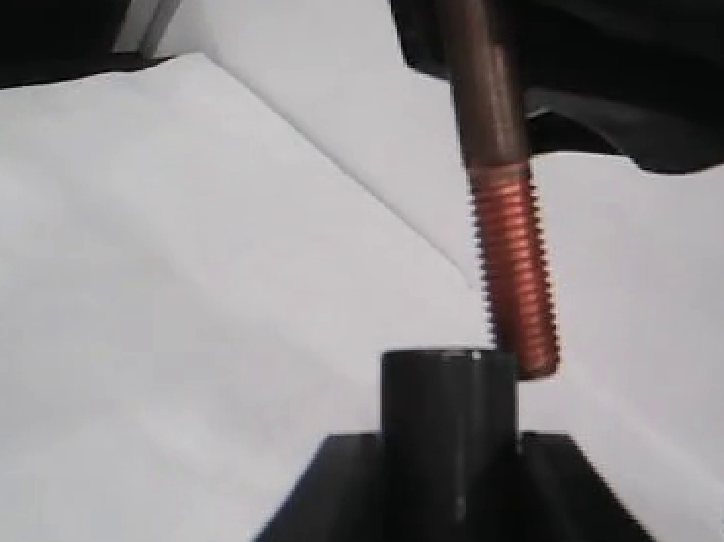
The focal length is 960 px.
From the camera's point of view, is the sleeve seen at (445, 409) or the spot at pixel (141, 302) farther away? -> the spot at pixel (141, 302)
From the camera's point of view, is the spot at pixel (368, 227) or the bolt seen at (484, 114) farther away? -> the spot at pixel (368, 227)
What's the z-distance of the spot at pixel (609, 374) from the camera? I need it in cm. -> 77.3 centimeters
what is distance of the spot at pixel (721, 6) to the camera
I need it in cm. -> 12.6 centimeters
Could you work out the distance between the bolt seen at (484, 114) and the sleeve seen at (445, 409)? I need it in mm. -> 40 millimeters
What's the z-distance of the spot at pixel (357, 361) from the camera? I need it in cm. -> 64.9 centimeters
